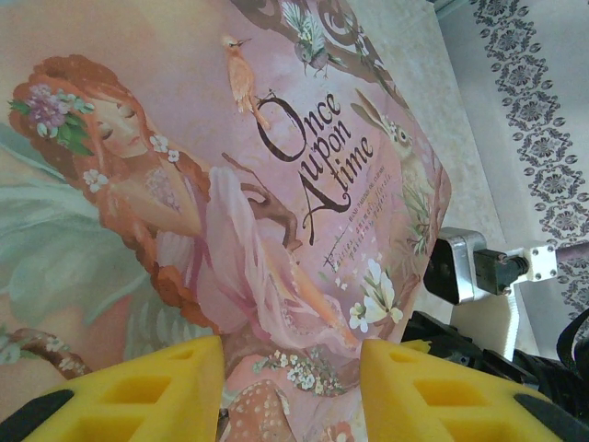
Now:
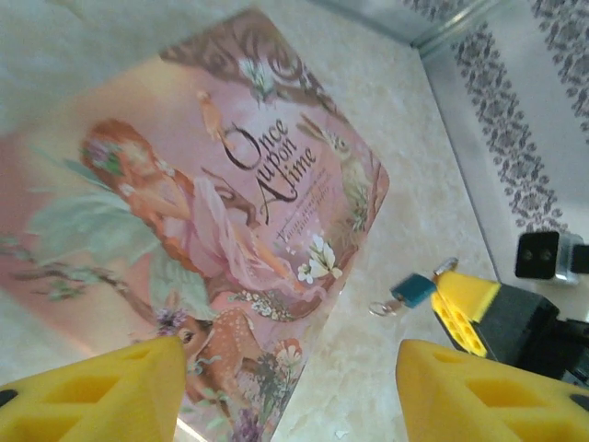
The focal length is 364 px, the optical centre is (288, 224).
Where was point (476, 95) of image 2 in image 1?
[497, 59]
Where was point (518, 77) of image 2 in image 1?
[549, 39]
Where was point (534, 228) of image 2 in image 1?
[555, 213]
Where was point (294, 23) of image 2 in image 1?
out of view
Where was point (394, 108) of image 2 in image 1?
[411, 73]
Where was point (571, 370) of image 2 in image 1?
out of view
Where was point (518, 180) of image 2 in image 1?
[541, 159]
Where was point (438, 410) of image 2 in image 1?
on the gripper
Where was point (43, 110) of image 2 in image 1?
out of view
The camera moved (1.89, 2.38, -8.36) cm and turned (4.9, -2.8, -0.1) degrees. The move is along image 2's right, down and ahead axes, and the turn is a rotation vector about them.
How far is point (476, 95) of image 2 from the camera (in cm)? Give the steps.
In image 1: (497, 59)
Lens distortion: small
Corrected for the turn = (497, 59) rotated by (-4.9, 2.8, 0.1) degrees = (514, 91)
Disparity in x = 514 - 476 = 38 px
Pixels from centre = 514 - 288 = 226 px
Depth = (focal length * move right - pixels from centre * move ahead) / disparity = (364 * 1.89 - 226 * (-8.36)) / 38 = (687.96 - (-1889.36)) / 38 = 2577.32 / 38 = 67.8 cm
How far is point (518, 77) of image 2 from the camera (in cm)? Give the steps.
In image 1: (549, 39)
Lens distortion: small
Corrected for the turn = (549, 39) rotated by (-4.9, 2.8, 0.1) degrees = (566, 71)
Disparity in x = 566 - 518 = 48 px
Pixels from centre = 566 - 288 = 278 px
Depth = (focal length * move right - pixels from centre * move ahead) / disparity = (364 * 1.89 - 278 * (-8.36)) / 48 = (687.96 - (-2324.08)) / 48 = 3012.04 / 48 = 62.8 cm
